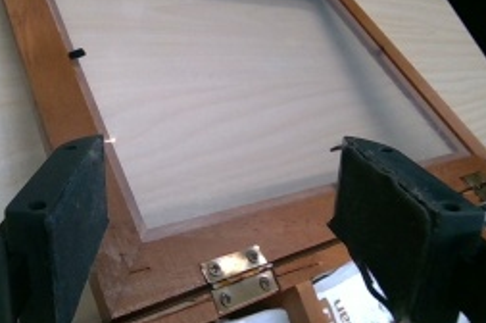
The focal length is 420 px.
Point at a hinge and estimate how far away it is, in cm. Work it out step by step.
Pixel: (237, 273)
Endpoints: (231, 254), (250, 302)
Size in the image = sqrt((250 - 231)**2 + (302 - 254)**2) = 52 px
Actual size ~ 1.5 cm
Depth = focal length * actual size / size in the image = 420 * 1.5 / 52 = 12.1 cm
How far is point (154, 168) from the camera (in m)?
0.192
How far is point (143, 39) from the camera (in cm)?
22.6
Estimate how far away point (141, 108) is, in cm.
20.4
